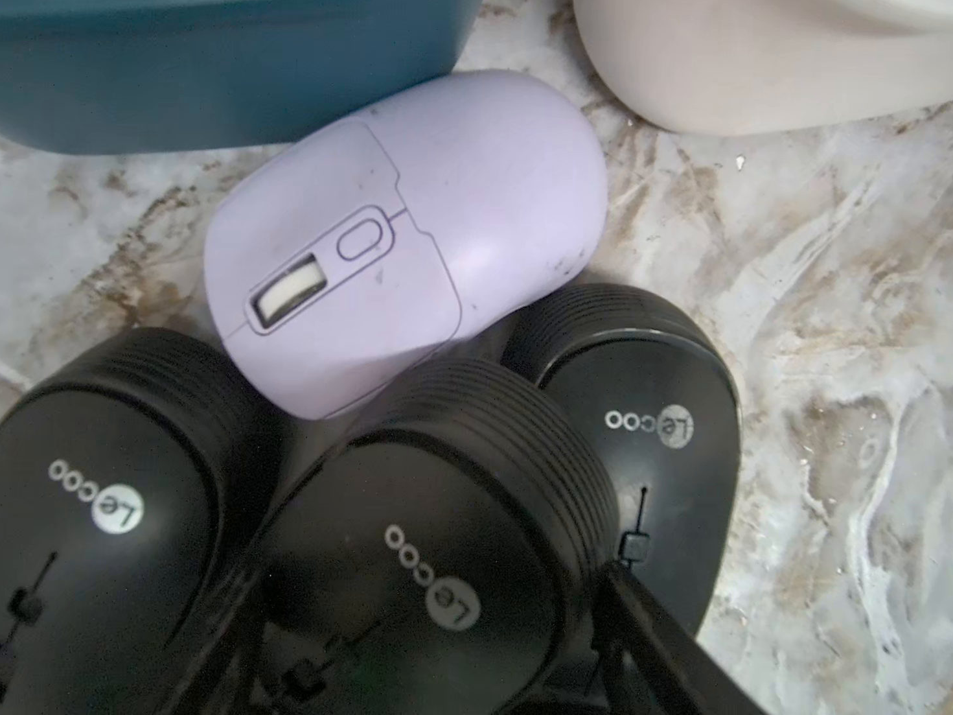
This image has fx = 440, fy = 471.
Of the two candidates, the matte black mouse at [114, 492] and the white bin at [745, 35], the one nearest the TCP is the matte black mouse.
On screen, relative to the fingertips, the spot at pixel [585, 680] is lower.
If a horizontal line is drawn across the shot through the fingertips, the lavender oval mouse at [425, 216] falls above it.
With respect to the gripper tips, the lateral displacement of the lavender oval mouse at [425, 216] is 0.1 cm right.
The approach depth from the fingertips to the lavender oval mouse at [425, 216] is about 2.9 cm.
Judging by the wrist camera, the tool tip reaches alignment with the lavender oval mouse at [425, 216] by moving up.
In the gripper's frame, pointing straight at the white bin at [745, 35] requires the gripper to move up.
